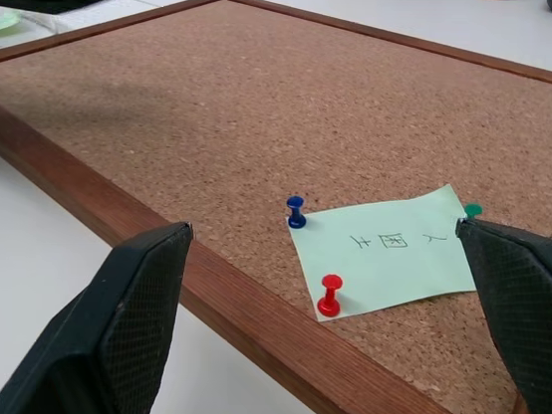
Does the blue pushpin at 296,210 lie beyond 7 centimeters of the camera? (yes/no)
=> yes
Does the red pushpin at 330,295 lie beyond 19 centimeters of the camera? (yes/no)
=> no
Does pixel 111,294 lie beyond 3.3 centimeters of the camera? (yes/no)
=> yes
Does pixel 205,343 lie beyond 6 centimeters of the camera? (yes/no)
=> yes
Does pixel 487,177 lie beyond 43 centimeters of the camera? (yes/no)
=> no
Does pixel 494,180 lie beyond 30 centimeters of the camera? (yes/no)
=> no
